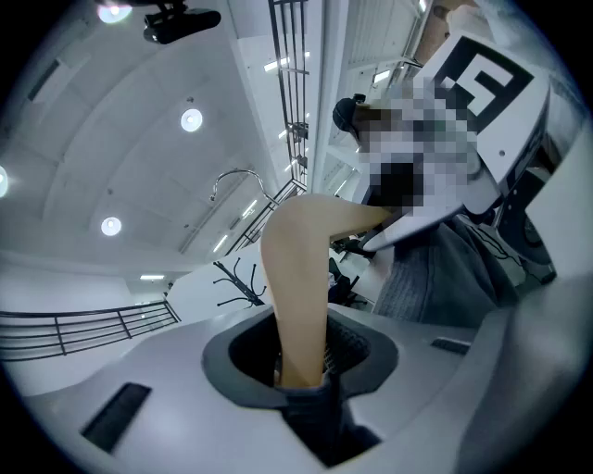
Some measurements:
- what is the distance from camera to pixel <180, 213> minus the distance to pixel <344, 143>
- 153 cm
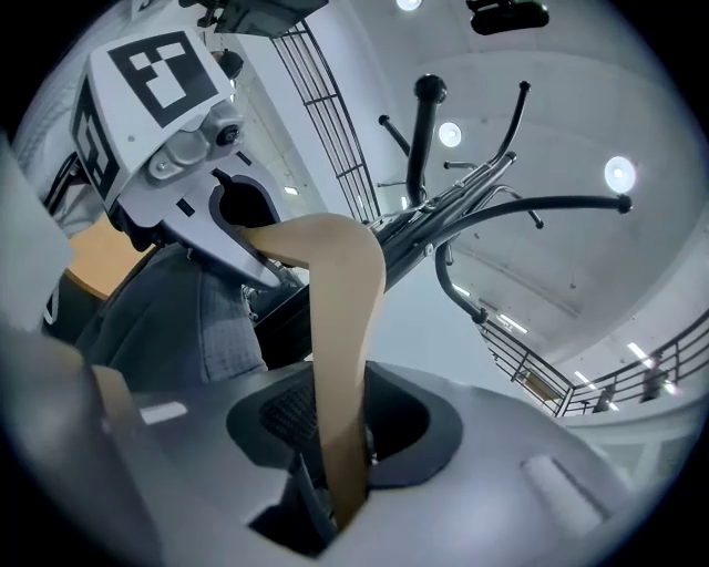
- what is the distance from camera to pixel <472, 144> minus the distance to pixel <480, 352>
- 81 cm
